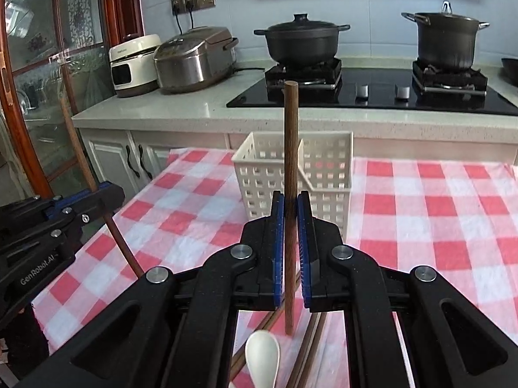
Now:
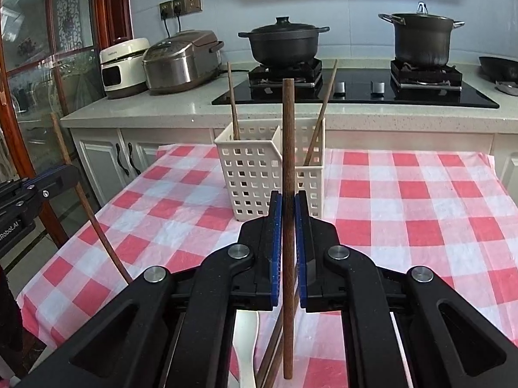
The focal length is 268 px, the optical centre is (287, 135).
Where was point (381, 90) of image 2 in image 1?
[406, 95]
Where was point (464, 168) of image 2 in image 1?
[490, 181]
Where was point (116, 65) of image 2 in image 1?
[126, 63]
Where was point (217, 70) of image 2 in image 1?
[232, 68]
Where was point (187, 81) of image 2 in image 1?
[200, 80]
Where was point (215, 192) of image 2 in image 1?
[231, 206]
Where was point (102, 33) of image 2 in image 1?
[112, 30]
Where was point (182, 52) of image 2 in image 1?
[195, 51]
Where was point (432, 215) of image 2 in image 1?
[459, 235]
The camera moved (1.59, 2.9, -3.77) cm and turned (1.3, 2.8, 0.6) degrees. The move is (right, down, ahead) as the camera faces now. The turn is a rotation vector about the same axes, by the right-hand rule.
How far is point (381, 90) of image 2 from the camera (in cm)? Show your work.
In image 1: (406, 95)
Lens distortion: too large to triangulate
Depth ≈ 64.8 cm
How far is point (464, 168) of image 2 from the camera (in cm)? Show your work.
In image 1: (490, 181)
Lens distortion: too large to triangulate
Depth ≈ 48.7 cm
